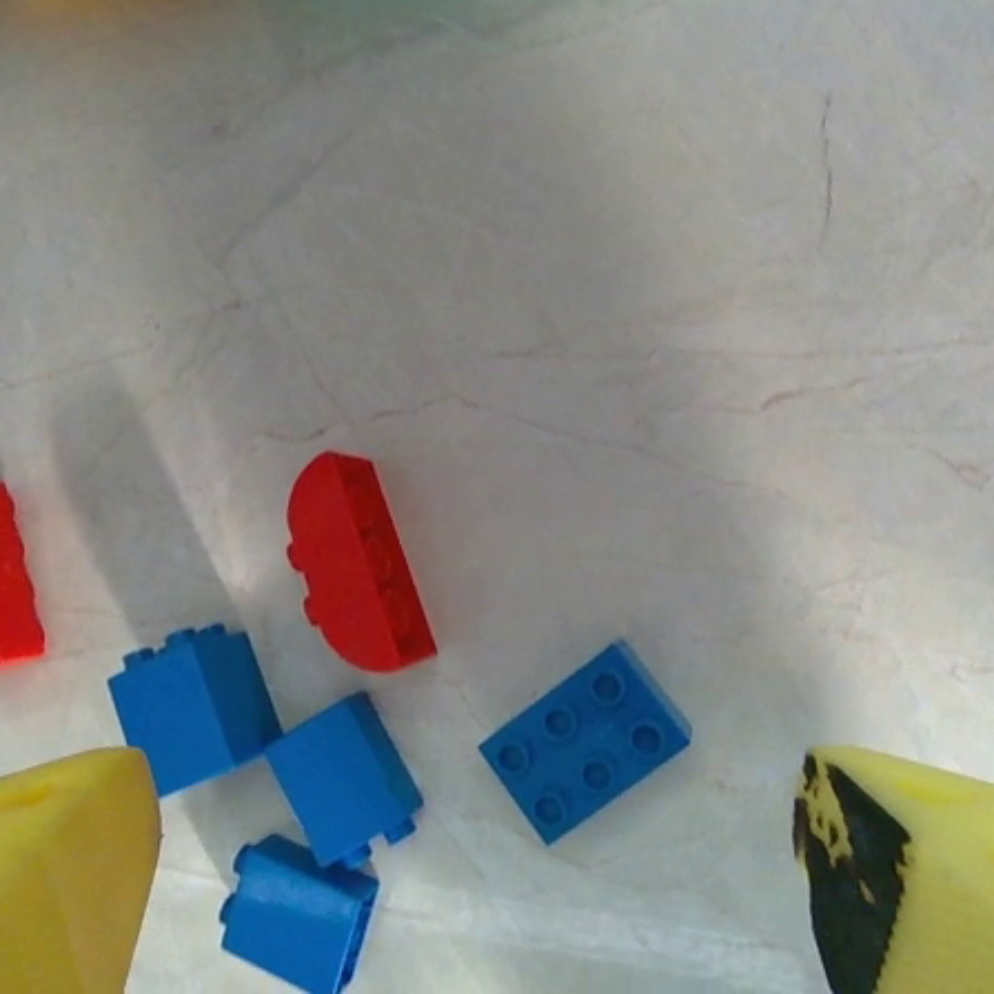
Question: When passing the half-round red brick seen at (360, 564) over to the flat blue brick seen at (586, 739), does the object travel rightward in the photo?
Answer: yes

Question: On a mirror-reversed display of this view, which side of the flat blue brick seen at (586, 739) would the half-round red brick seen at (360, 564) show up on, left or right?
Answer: right

